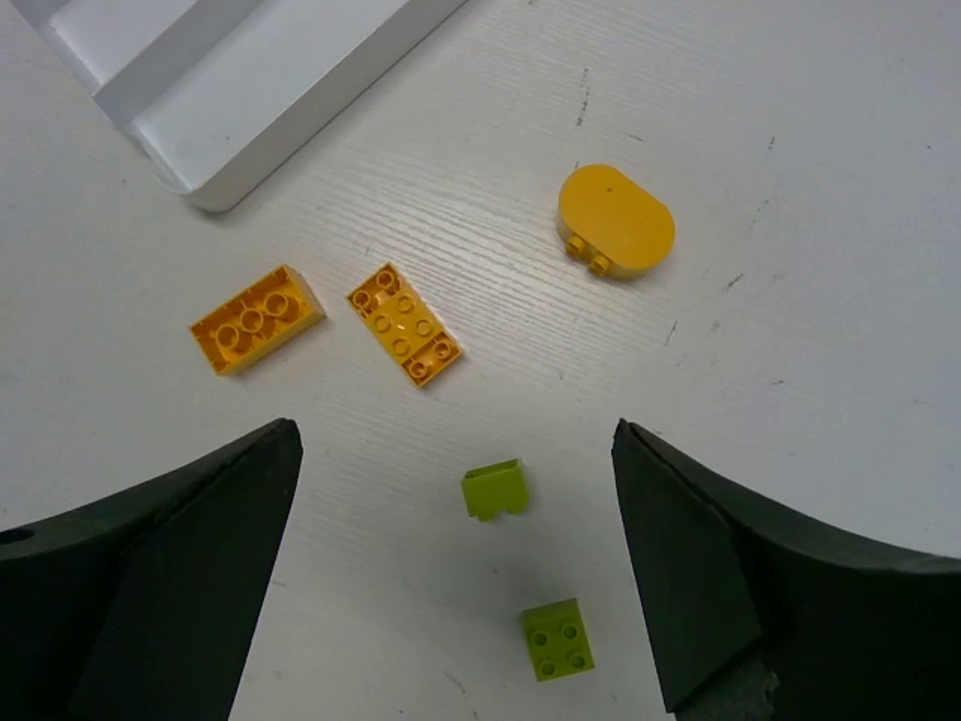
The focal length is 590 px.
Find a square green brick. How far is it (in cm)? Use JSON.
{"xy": [554, 639], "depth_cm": 30.7}
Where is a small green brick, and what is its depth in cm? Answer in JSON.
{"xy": [494, 490], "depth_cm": 29.8}
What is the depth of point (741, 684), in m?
0.08
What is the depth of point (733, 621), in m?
0.08
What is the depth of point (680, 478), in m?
0.10
